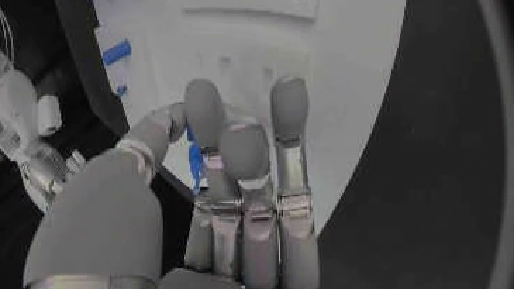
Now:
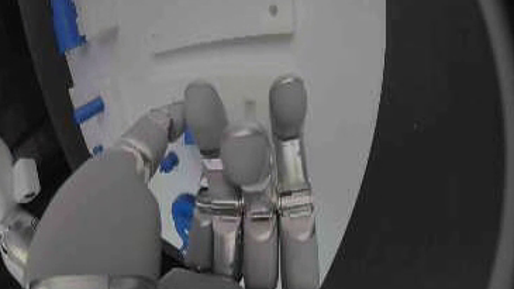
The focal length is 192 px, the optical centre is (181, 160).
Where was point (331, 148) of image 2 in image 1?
[336, 130]
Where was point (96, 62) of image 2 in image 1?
[125, 7]
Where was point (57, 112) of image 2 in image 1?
[80, 49]
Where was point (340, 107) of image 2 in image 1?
[348, 96]
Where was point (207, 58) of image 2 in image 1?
[234, 23]
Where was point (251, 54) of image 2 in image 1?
[274, 28]
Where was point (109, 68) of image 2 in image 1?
[138, 14]
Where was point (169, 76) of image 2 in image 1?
[197, 32]
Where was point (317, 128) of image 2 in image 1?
[326, 109]
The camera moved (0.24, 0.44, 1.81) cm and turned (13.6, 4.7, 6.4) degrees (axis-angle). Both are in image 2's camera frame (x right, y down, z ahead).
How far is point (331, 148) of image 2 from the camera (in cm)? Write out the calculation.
Same point in image 1: (336, 130)
Lens distortion: too large to triangulate
Depth ≈ 9.7 cm
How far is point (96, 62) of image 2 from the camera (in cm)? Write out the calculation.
Same point in image 1: (125, 7)
Lens distortion: too large to triangulate
Depth ≈ 22.1 cm
